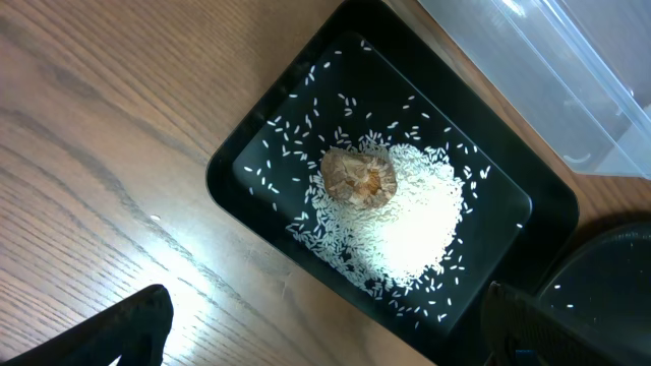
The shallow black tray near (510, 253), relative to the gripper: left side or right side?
right
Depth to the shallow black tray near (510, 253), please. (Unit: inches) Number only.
12
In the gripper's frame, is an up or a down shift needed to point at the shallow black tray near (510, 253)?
down
